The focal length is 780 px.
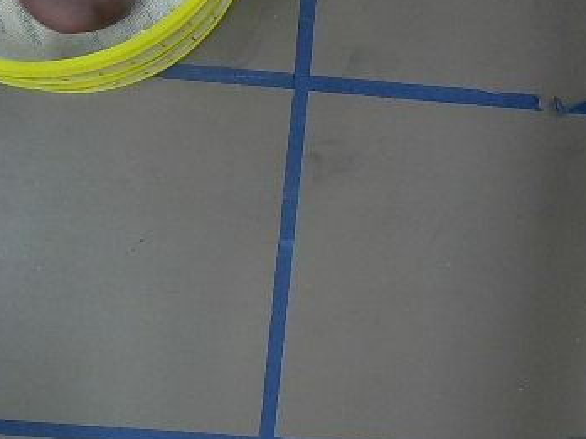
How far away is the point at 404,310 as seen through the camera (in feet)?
1.685

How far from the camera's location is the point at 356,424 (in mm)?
523

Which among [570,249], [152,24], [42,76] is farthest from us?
[570,249]

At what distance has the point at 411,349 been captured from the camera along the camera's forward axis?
518 millimetres

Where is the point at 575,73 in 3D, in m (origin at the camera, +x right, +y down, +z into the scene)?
(0.180, -0.094, 0.498)

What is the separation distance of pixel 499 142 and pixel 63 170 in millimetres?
277

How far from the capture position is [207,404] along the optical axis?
0.513 metres

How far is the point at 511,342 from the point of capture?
52.3 cm

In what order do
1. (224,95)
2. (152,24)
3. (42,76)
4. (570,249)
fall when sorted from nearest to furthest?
(42,76) < (152,24) < (224,95) < (570,249)

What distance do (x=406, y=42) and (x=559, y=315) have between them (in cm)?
20.6

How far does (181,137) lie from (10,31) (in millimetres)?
133

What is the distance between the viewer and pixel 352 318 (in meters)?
0.512

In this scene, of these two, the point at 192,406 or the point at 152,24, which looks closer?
the point at 152,24

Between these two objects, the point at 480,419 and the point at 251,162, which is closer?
the point at 251,162

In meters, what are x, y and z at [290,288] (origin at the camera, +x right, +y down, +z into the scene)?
(-0.002, 0.044, 0.506)

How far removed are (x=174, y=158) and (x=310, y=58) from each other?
0.350 ft

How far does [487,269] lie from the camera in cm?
51.4

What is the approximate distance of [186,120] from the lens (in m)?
0.483

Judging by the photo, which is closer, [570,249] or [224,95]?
[224,95]

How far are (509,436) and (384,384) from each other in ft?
0.303

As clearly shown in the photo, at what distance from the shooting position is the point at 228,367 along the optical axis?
511 mm

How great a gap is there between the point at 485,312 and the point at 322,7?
22.4 centimetres

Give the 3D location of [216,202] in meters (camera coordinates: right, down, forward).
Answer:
(-0.049, -0.011, 0.493)
